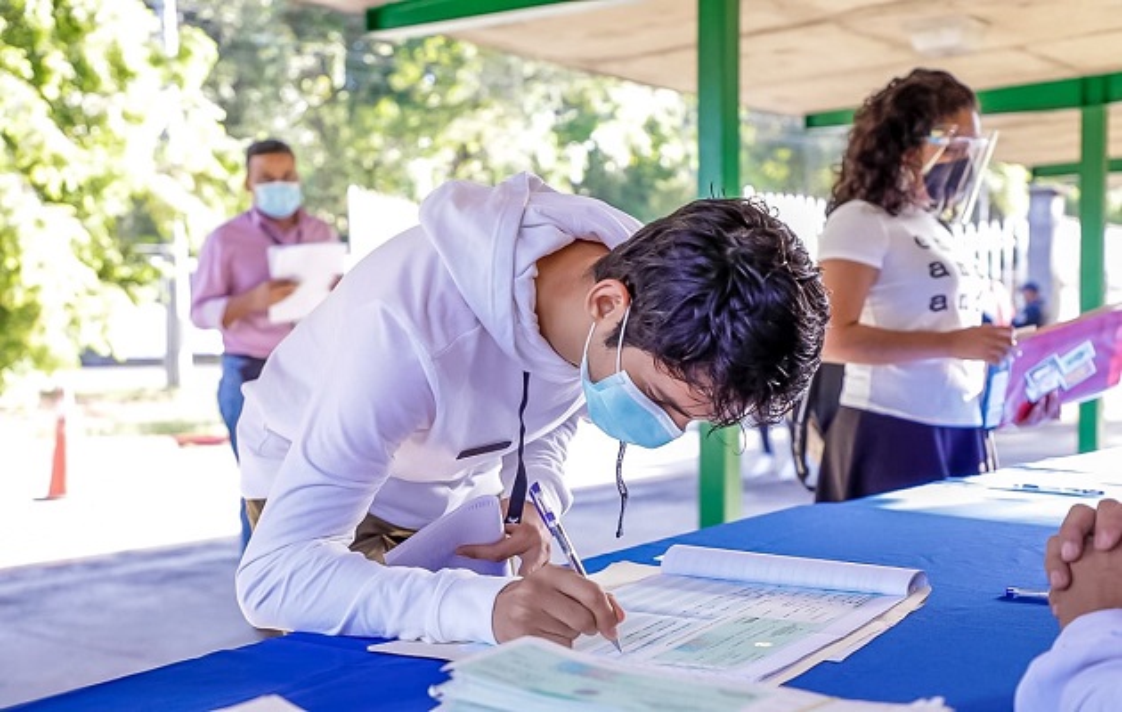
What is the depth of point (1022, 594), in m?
1.637
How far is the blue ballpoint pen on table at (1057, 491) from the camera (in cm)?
254.5
